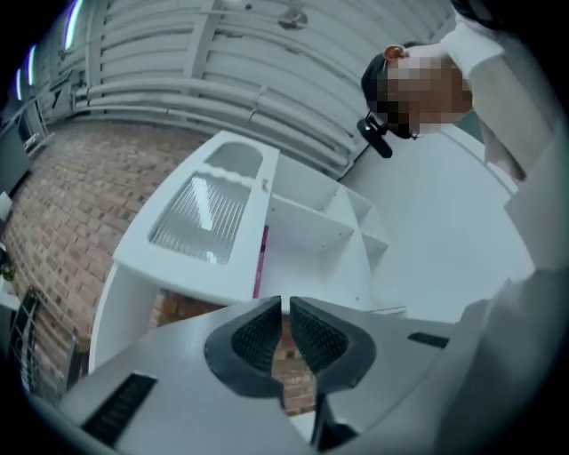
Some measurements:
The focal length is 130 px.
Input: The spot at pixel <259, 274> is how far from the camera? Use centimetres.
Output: Approx. 36.8 cm
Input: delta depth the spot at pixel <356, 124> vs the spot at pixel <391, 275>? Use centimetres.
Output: Approx. 66.2 cm
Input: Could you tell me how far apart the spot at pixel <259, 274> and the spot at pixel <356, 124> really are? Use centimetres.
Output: Approx. 184.9 cm
